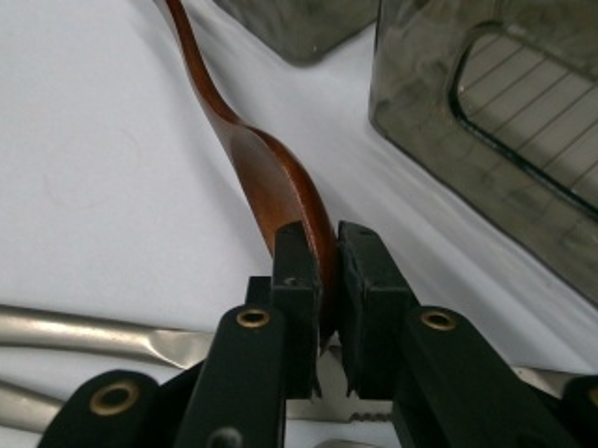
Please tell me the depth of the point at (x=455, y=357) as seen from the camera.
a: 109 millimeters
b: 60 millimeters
b
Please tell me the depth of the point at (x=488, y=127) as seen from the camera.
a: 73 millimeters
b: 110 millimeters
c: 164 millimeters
b
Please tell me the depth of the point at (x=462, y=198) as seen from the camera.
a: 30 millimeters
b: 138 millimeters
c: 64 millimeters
b
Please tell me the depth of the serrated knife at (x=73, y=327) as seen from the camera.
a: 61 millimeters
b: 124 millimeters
b
